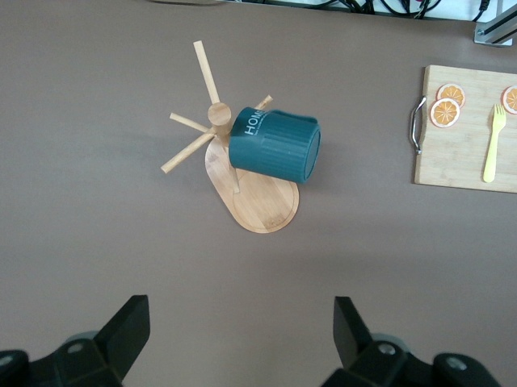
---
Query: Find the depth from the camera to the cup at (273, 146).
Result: Approx. 37.1 cm
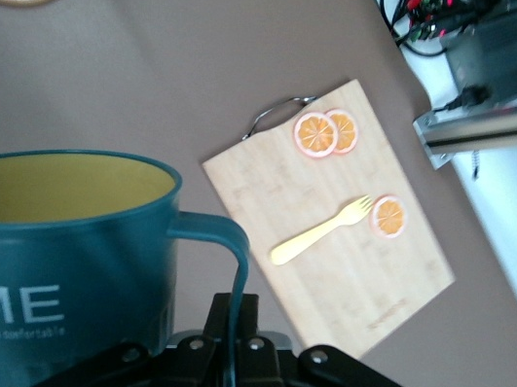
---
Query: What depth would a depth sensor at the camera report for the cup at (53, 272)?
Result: Approx. 10.3 cm
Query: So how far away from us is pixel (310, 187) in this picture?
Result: Approx. 48.4 cm
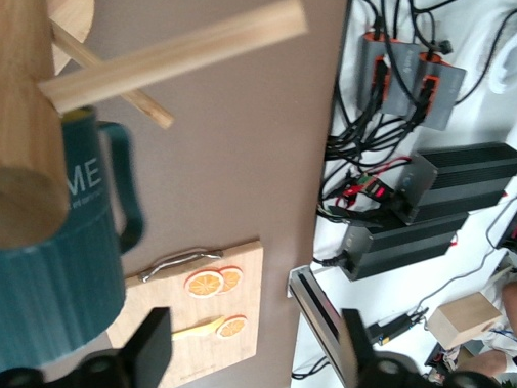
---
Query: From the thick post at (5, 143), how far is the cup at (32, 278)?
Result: Approx. 7.9 cm
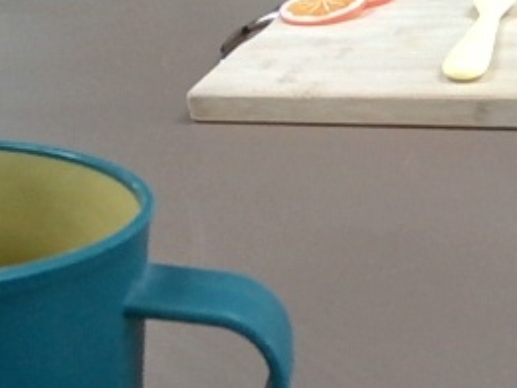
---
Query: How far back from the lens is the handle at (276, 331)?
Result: Approx. 12.6 cm
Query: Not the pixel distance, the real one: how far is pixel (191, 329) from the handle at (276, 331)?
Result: Approx. 13.8 cm
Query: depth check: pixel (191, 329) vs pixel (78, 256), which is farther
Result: Pixel (191, 329)
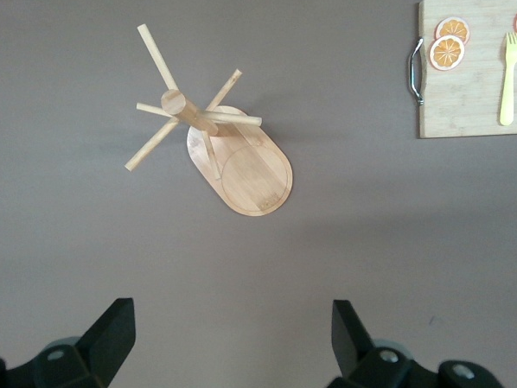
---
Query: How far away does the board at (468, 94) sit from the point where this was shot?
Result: Approx. 59.3 cm
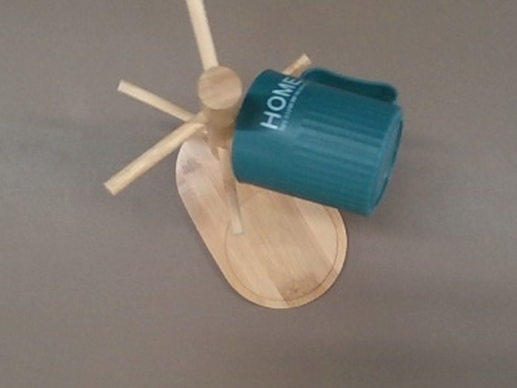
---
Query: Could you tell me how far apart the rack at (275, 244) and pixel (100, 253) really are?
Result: Approx. 18.3 cm
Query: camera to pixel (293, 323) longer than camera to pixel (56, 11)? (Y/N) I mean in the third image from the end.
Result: N
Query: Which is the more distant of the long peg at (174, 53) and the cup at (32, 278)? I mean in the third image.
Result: The cup
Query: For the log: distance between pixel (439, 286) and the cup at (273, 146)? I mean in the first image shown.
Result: Approx. 51.9 cm
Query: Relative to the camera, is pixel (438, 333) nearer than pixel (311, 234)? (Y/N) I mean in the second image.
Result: N
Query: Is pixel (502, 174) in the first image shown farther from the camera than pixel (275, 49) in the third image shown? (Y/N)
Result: Y
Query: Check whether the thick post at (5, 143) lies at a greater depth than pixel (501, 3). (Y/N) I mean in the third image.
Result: N
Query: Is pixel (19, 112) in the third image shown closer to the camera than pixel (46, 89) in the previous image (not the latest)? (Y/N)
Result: Y
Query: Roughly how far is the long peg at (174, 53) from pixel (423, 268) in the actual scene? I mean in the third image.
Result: Approx. 96.8 cm
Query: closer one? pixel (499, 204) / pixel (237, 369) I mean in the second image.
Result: Pixel (237, 369)
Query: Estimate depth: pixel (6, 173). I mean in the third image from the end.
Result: Approx. 16.2 cm
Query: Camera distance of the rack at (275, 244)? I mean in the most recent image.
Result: Approx. 60.1 cm
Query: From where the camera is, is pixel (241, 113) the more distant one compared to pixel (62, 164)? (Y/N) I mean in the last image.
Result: N
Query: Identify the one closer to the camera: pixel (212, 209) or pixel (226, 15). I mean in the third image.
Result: Pixel (226, 15)
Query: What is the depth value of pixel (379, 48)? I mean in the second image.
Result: Approx. 53.0 cm
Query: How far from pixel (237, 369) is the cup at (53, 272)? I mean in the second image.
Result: Approx. 5.7 cm
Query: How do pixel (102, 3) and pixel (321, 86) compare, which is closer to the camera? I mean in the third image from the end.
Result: Pixel (321, 86)
